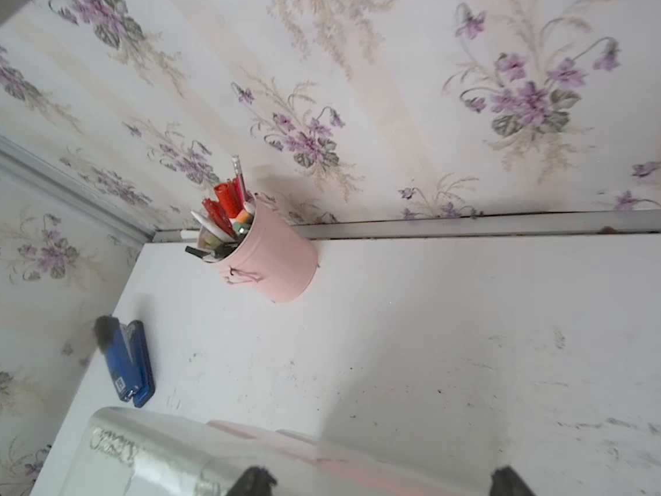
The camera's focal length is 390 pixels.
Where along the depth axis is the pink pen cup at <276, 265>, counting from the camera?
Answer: I'd estimate 47.3 cm.
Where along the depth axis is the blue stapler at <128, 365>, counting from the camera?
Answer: I'd estimate 60.5 cm.
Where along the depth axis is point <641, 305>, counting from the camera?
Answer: I'd estimate 29.4 cm.
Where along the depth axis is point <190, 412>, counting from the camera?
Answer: I'd estimate 53.3 cm.
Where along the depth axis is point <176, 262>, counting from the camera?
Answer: I'd estimate 71.6 cm.
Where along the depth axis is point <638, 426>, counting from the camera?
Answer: I'd estimate 26.1 cm.
